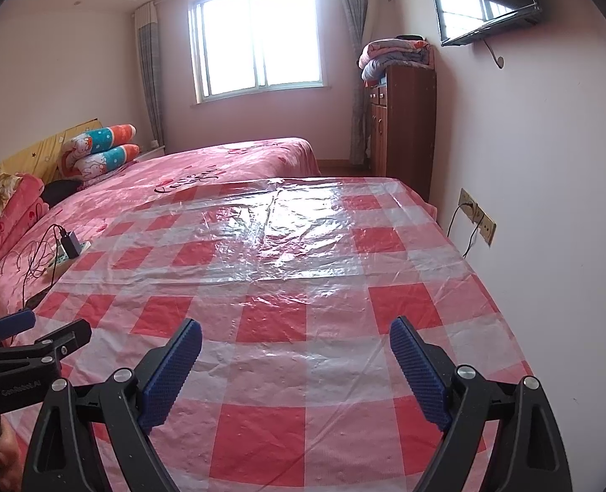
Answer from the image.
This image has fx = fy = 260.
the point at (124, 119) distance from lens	217.2 cm
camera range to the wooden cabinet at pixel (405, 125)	132.4 cm
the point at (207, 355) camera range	18.1 cm
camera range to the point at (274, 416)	13.8 cm
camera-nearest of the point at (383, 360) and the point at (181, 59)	The point at (383, 360)
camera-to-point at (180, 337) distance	9.1 cm
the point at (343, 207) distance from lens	38.3 cm
